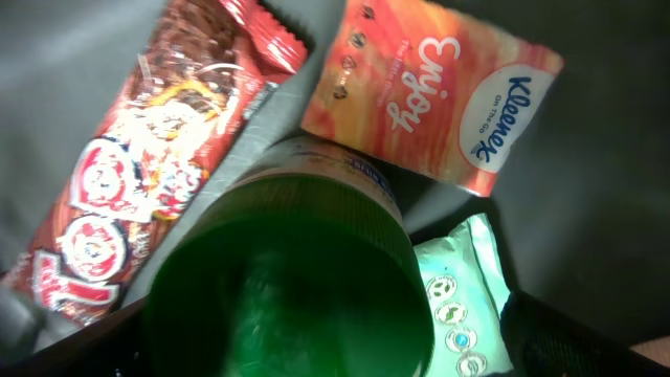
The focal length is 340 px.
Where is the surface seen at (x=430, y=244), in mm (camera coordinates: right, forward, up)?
(39, 144, -23)

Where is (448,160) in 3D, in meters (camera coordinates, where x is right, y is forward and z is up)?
(0.038, 0.117, 0.010)

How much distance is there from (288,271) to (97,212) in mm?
111

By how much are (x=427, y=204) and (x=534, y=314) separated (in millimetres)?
74

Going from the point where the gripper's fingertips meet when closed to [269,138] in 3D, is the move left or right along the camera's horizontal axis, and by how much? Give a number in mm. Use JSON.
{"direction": "left", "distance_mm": 28}

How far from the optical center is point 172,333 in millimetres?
69

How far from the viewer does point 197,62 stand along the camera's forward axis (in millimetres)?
120

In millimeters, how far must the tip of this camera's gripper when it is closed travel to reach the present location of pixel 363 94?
67

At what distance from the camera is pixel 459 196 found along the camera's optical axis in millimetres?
148

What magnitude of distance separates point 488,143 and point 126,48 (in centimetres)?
14.2

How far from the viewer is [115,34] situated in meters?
0.132

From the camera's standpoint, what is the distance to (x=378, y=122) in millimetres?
113

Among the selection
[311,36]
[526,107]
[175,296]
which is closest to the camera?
[175,296]

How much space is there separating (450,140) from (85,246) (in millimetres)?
152

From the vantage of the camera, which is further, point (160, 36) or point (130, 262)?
point (130, 262)

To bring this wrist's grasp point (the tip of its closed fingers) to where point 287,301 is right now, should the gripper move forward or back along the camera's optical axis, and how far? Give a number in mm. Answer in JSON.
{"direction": "back", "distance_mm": 25}

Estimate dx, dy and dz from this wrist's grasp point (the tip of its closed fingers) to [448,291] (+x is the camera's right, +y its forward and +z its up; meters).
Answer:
(0.048, 0.049, -0.010)

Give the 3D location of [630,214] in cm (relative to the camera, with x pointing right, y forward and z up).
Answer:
(12.9, 14.7, -1.1)

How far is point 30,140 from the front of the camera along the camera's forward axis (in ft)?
0.485

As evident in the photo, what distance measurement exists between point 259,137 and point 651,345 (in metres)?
0.203

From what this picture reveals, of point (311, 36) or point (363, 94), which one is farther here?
point (311, 36)

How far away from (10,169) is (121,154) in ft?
0.227

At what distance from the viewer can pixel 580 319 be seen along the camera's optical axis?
0.539ft

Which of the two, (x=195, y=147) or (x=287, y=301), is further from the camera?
(x=195, y=147)

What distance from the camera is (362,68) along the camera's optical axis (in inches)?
4.22

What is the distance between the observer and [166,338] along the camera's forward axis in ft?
0.228

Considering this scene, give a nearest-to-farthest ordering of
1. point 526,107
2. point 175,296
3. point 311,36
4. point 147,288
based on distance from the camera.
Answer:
point 175,296
point 526,107
point 311,36
point 147,288
